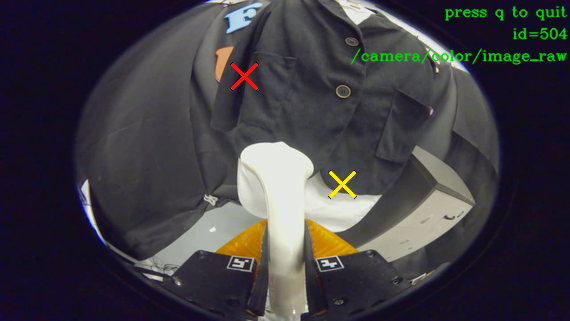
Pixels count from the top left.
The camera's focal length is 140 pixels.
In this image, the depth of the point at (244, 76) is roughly 20cm.
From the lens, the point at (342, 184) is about 26cm away.
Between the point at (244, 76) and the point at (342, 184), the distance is 29cm.
